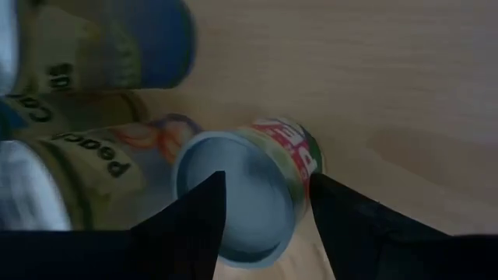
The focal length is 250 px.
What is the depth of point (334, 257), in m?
0.09
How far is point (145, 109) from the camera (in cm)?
20.4
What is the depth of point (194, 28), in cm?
17.0
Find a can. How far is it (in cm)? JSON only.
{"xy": [267, 154], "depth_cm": 9.6}
